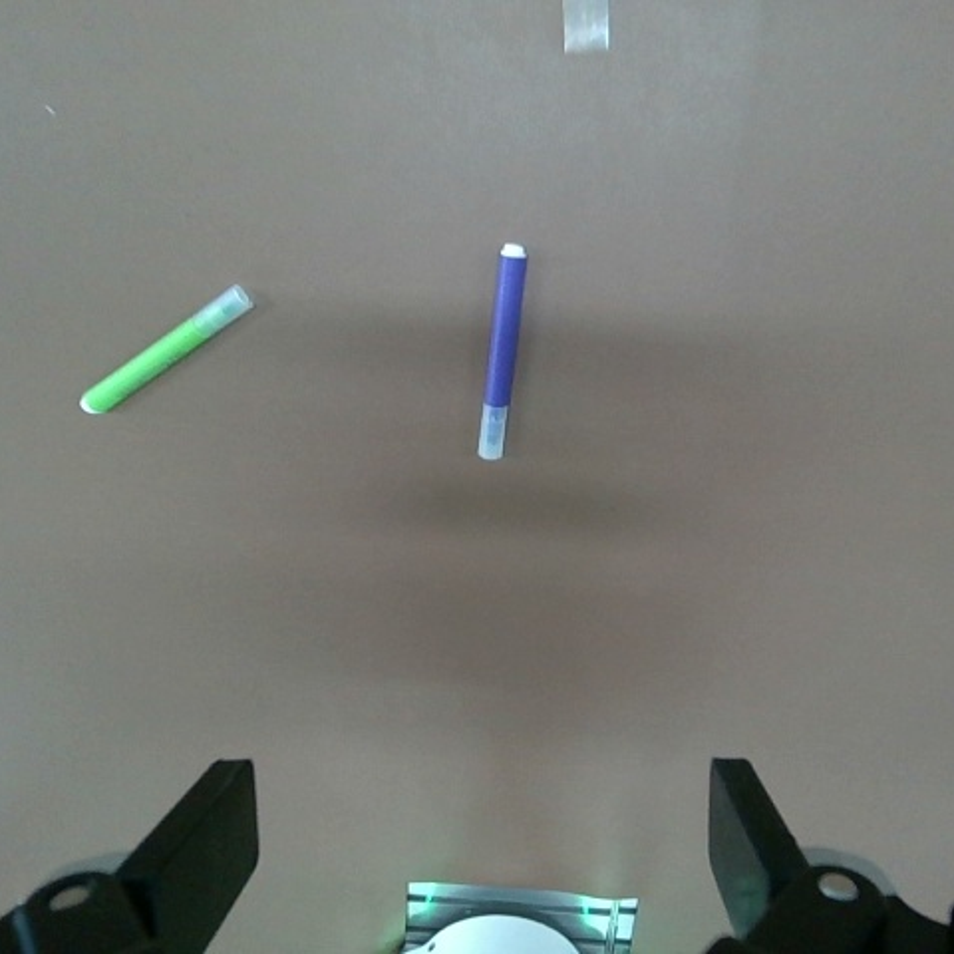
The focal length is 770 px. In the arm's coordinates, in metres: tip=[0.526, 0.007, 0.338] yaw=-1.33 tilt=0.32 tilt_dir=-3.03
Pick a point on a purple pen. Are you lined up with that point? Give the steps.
Purple pen: pixel (503, 350)
Spot straight below the gripper: (536, 369)
Offset right in the image ≈ -0.019 m
Offset up in the image ≈ 0.014 m
Image right, in the arm's axes = (cos(yaw), sin(yaw)) = (cos(-1.33), sin(-1.33)) = (0.238, -0.971)
Image up, in the arm's axes = (-sin(yaw), cos(yaw)) = (0.971, 0.238)
Move = offset right × image right + offset up × image up = -0.019 × (0.238, -0.971) + 0.014 × (0.971, 0.238) = (0.009, 0.022) m
New position = tip + move = (0.526, 0.007) + (0.009, 0.022) = (0.535, 0.029) m
Length of the move = √(0.009² + 0.022²) = 0.024 m
Lined up (within 0.02 m)? 0.024 ≥ 0.02, so no
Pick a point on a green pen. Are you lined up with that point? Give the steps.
Green pen: pixel (165, 350)
Spot straight below the gripper: (536, 369)
Offset right in the image ≈ -0.230 m
Offset up in the image ≈ 0.017 m
Image right, in the arm's axes = (cos(yaw), sin(yaw)) = (cos(-1.33), sin(-1.33)) = (0.238, -0.971)
Image up, in the arm's axes = (-sin(yaw), cos(yaw)) = (0.971, 0.238)
Move = offset right × image right + offset up × image up = -0.230 × (0.238, -0.971) + 0.017 × (0.971, 0.238) = (-0.038, 0.227) m
New position = tip + move = (0.526, 0.007) + (-0.038, 0.227) = (0.488, 0.234) m
Length of the move = √((-0.038)² + 0.227²) = 0.230 m
Lined up (within 0.02 m)? 0.230 ≥ 0.02, so no
